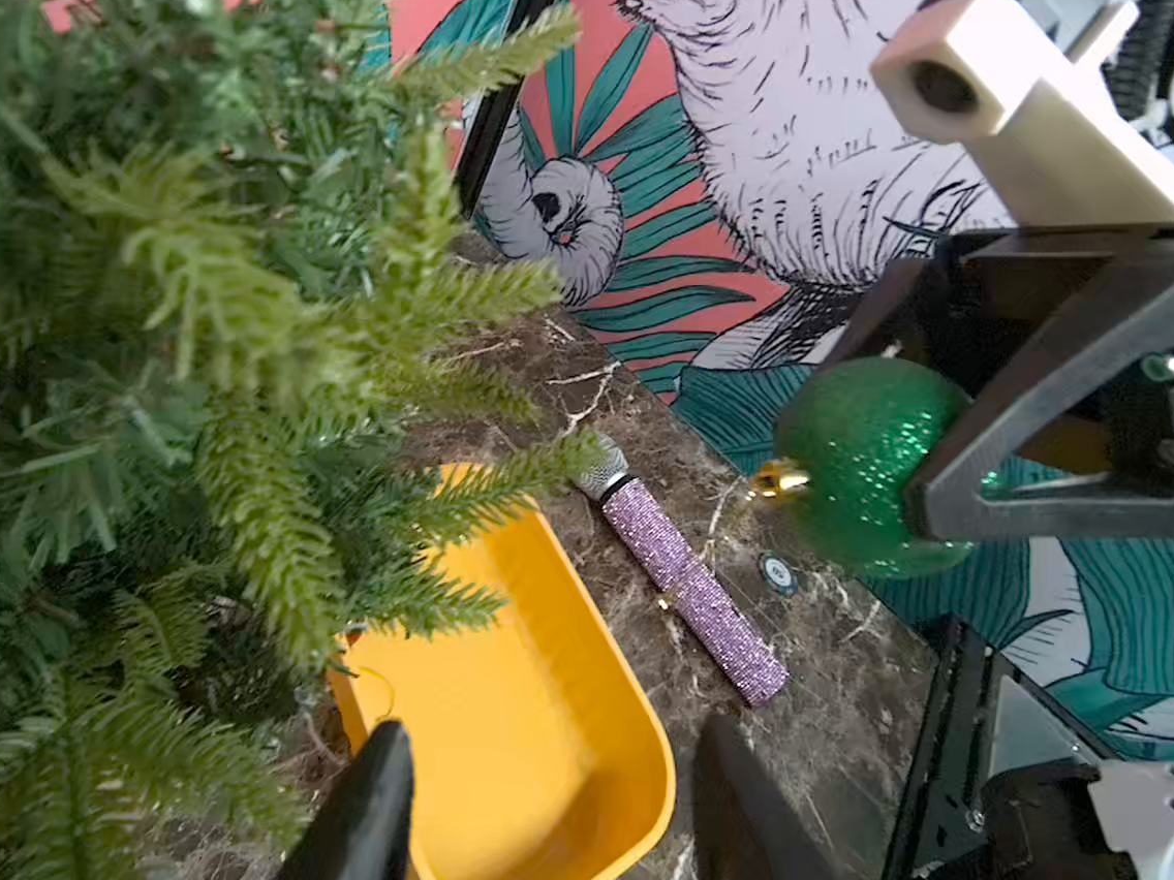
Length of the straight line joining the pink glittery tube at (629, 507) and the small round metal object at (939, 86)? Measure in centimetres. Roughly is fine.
Approx. 44 cm
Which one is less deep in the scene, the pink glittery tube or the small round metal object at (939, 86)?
The small round metal object
